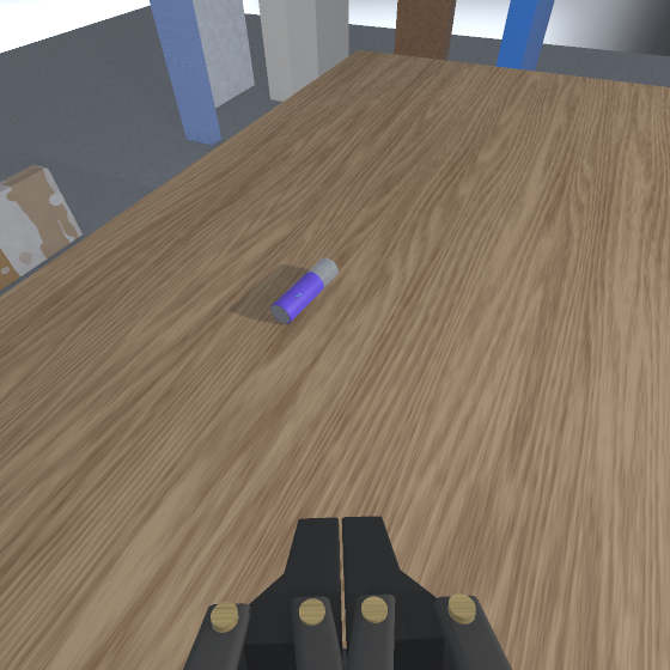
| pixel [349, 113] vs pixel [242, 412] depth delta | 9.6 inches |
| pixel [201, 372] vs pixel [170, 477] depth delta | 1.5 inches |
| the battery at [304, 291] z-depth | 10.0 inches |
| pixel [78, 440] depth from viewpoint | 8.1 inches |
